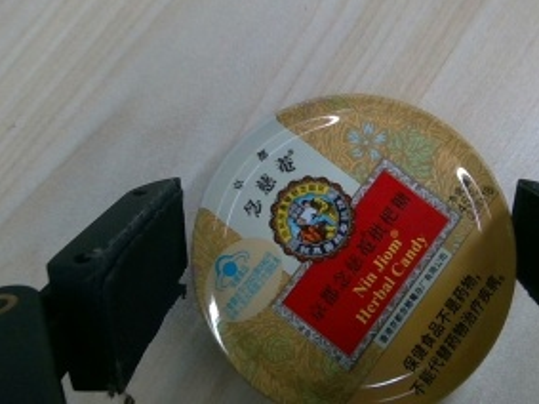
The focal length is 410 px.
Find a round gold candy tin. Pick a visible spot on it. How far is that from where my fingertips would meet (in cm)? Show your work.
Where the fingertips would meet: at (348, 199), depth ≈ 11.2 cm
Round gold candy tin: at (353, 242), depth ≈ 8.9 cm
Forward = object depth - fingertip depth = 8.9 - 11.2 = -2.3 cm
Right of the fingertips ≈ -0.1 cm
Down from the fingertips ≈ 0.8 cm
Distance = √(forward² + right² + down²) = √((-2.3)² + (-0.1)² + 0.8²) = 2.4 cm
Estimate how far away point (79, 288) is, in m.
0.061
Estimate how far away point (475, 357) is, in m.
0.086
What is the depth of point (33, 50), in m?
0.119
